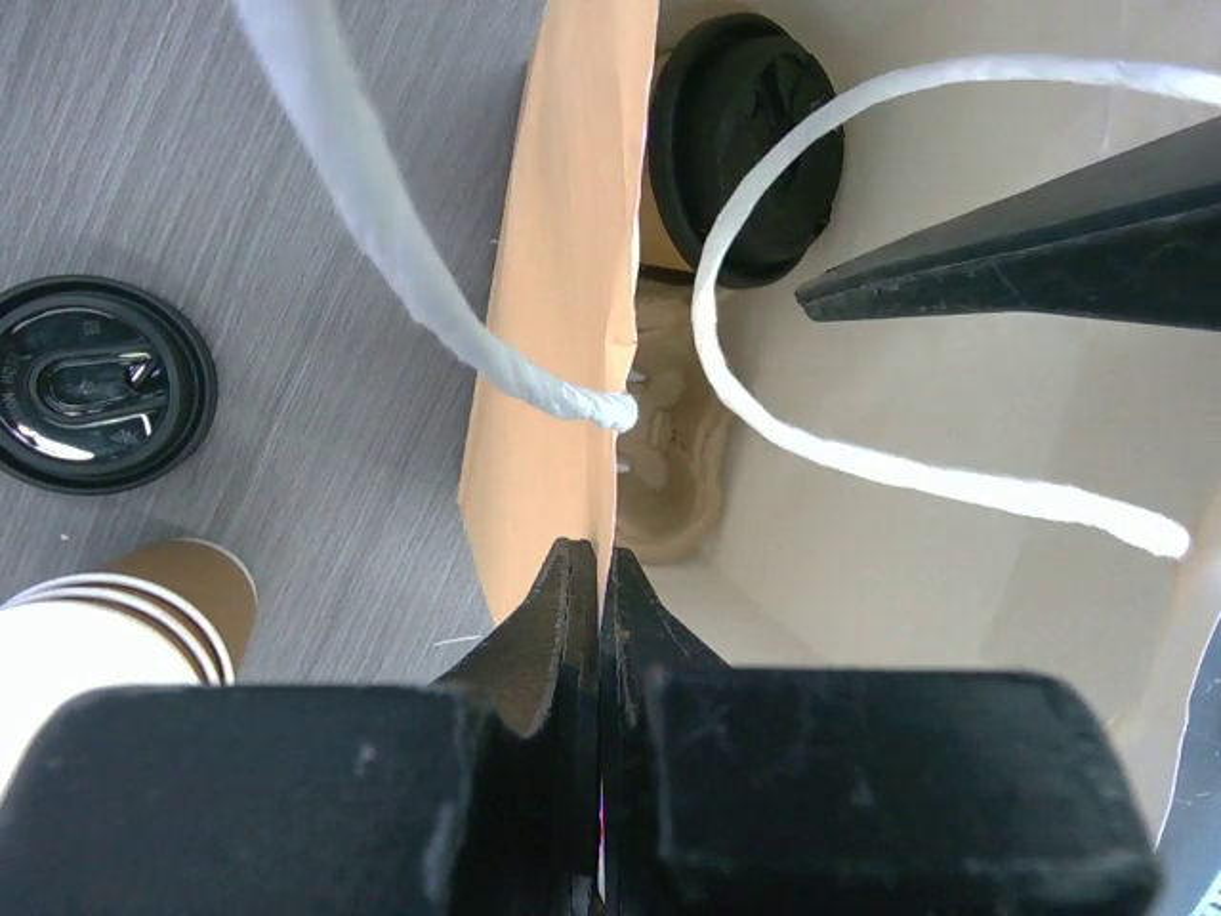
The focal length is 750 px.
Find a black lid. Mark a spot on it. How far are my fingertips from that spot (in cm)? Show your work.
Where the fingertips would meet: at (595, 554), depth: about 14.9 cm
Black lid: at (107, 376), depth: about 29.4 cm
Forward = object depth - fingertip depth = 29.4 - 14.9 = 14.5 cm
Right of the fingertips: about -19.7 cm
Down from the fingertips: about -5.2 cm
Distance = sqrt(forward^2 + right^2 + down^2) = sqrt(14.5^2 + (-19.7)^2 + (-5.2)^2) = 25.0 cm
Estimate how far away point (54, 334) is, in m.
0.285
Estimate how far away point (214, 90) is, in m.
0.318
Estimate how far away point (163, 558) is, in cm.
30.8
